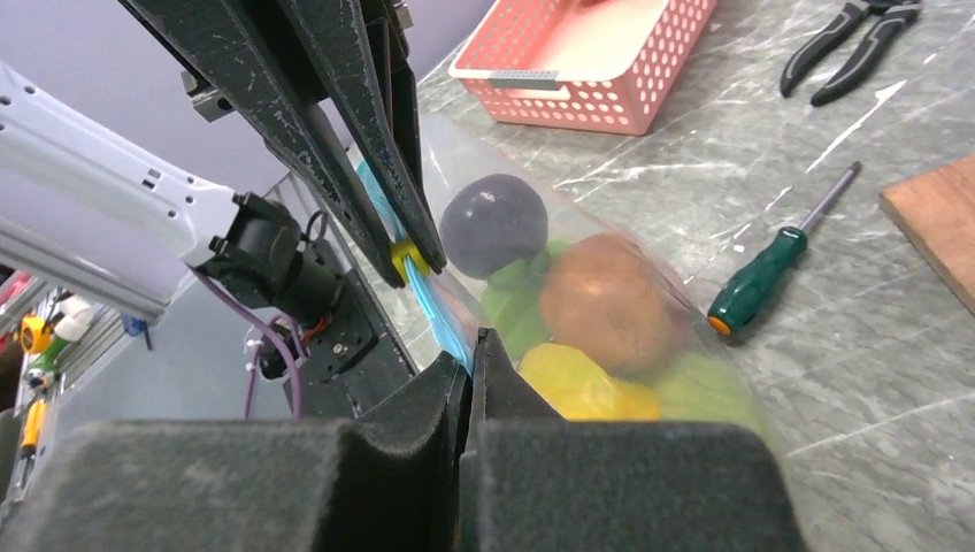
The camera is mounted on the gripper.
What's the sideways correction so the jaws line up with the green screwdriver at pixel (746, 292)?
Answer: That's 168 mm to the right.
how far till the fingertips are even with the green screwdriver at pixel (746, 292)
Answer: Approximately 118 mm.
